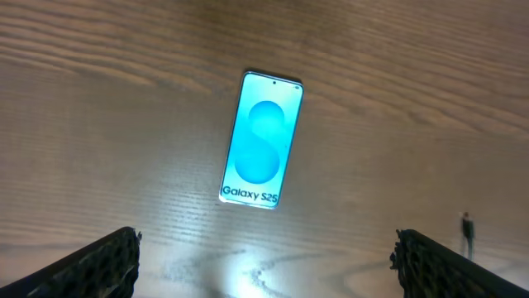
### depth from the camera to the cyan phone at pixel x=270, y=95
~0.295 m

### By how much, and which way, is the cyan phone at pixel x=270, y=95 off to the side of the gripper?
Right by 0.005 m

